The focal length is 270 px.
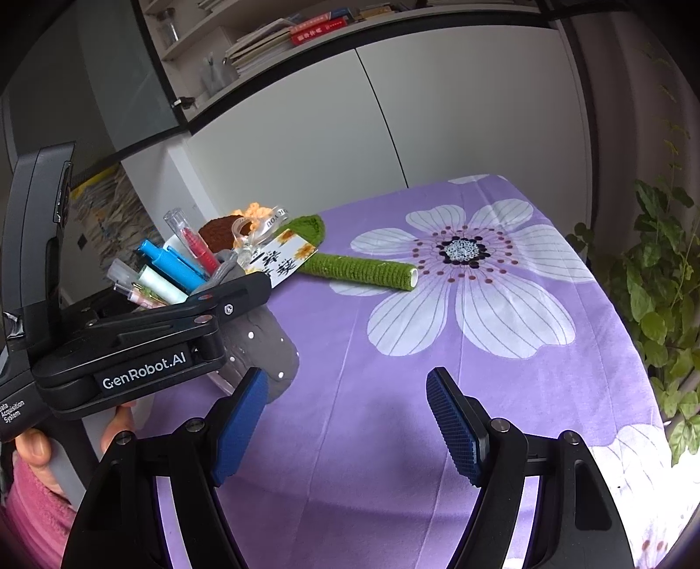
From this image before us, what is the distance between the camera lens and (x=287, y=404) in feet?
0.585

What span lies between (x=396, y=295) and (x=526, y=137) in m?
0.586

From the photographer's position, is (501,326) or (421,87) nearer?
(501,326)

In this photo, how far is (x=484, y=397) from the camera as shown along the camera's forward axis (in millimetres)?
130

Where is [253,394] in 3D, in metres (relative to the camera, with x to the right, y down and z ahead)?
(-0.038, 0.038, 0.098)

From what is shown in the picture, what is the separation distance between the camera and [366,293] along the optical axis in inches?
9.64

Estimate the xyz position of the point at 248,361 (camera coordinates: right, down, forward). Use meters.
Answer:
(-0.064, 0.041, 0.164)

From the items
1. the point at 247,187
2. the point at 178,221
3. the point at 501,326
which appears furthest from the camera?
the point at 247,187

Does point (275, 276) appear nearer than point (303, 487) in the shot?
No

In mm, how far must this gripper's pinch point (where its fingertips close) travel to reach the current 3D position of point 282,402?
80

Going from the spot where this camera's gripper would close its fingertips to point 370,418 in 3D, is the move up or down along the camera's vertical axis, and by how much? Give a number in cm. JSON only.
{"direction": "down", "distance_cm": 3.4}

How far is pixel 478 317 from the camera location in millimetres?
176

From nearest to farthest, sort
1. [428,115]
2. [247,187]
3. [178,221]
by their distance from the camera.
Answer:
[178,221], [428,115], [247,187]

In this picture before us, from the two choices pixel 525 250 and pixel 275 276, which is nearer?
pixel 525 250

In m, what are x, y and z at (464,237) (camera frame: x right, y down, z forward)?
(0.118, -0.062, 0.250)

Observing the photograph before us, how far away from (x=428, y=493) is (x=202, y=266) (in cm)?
17.4

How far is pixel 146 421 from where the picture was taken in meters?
0.210

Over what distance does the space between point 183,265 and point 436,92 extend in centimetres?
60.4

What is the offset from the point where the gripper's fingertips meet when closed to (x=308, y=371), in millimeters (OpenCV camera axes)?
(-31, 18, 67)

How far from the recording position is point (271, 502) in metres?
0.121

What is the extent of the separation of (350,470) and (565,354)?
145mm

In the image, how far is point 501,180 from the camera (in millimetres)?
328

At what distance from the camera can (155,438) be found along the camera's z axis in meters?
0.065

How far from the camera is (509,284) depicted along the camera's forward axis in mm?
185

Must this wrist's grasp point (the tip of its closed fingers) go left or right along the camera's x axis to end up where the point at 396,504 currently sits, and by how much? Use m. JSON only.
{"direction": "right", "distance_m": 0.023}

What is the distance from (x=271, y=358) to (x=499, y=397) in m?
0.147

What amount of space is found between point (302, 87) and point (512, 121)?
493mm
